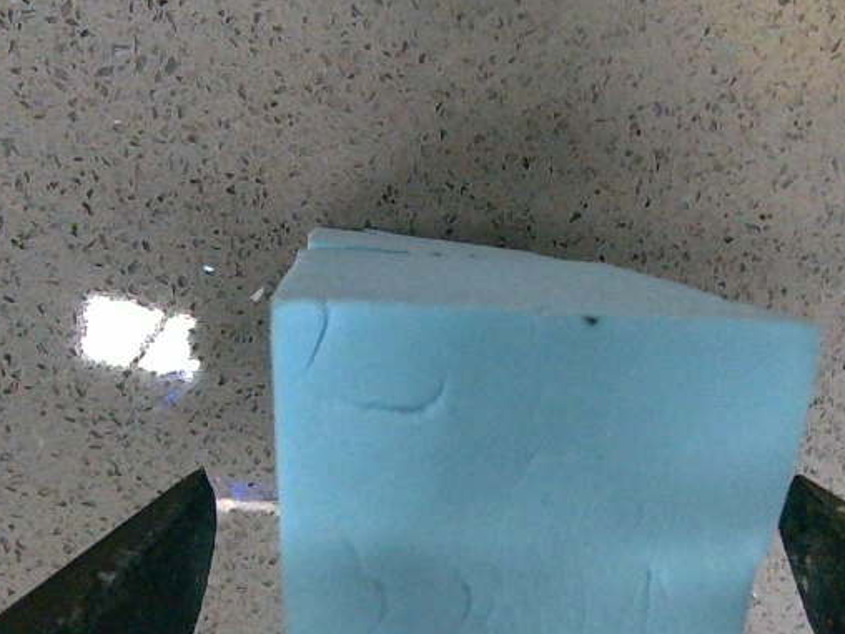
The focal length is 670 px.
How big is the gap between the gripper tips and the blue block at <539, 451>?
30 millimetres
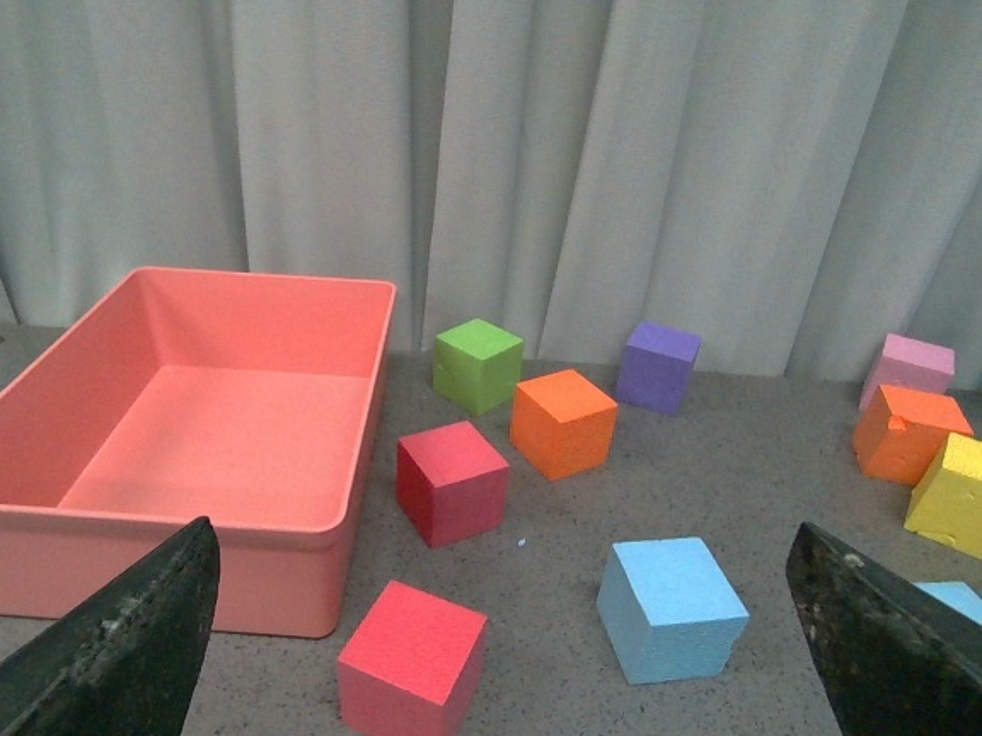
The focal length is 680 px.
How big is the gap between the gripper tips and the blue block at <672, 614>?
316 millimetres
